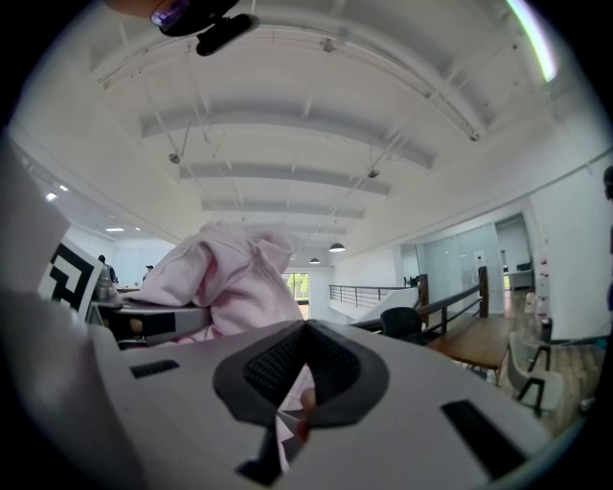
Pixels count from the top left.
### Quick sanity check: the spot at (265, 182) more than 100 cm out from the camera?
Options: No | Yes
Yes

### Could you tell me how far apart the spot at (265, 182) and the spot at (426, 280) really are?
Options: 451 cm | 229 cm
451 cm

### Which object lies further away from the lens, the spot at (251, 201) or the spot at (426, 280)?
Options: the spot at (426, 280) | the spot at (251, 201)
the spot at (251, 201)

### How far from the camera would you say the spot at (402, 126) is?
Options: 173 cm | 50 cm | 93 cm
173 cm

### What's the z-distance of the spot at (439, 209) from the camera?
Options: 132 cm | 777 cm | 238 cm | 430 cm
238 cm

### I want to know how far the spot at (329, 285) is from the camera.
Options: 673 cm | 1352 cm
673 cm

### How far is the spot at (243, 210) located from the spot at (251, 201)?
Options: 18 cm | 36 cm
36 cm

